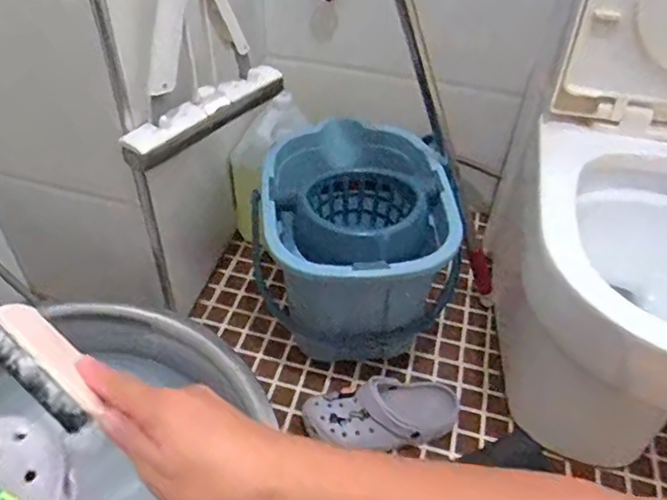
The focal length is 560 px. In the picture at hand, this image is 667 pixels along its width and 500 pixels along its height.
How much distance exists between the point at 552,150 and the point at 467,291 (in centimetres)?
34.3

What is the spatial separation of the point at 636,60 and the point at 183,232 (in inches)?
31.59

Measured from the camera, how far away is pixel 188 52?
70.5 cm

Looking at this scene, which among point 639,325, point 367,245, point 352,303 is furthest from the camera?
point 352,303

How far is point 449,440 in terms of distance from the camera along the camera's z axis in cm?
89.6

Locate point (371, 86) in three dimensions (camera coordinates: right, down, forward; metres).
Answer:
(0.076, -0.332, 1.135)

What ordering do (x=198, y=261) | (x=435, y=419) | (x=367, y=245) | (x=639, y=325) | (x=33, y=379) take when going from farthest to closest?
1. (x=198, y=261)
2. (x=435, y=419)
3. (x=367, y=245)
4. (x=639, y=325)
5. (x=33, y=379)

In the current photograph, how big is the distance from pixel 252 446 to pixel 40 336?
0.542 feet

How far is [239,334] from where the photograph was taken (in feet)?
3.38

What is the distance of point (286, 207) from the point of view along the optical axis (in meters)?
0.86

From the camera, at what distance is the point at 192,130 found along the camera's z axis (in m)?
0.73

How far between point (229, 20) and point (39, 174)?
398 mm

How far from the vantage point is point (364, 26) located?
103.4cm

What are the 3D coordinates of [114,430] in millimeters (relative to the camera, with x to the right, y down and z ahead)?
(-133, 110, 332)

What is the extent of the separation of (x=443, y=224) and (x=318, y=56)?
0.52 metres

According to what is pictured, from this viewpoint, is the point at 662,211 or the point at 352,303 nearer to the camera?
the point at 662,211

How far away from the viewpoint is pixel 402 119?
3.788ft

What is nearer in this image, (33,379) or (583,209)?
(33,379)

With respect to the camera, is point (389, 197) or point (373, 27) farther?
point (373, 27)

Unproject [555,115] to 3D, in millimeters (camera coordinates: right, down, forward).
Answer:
(331, -201, 849)

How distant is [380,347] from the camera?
3.247ft

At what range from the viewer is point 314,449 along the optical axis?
0.32 metres

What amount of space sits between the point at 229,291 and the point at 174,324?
0.26 metres
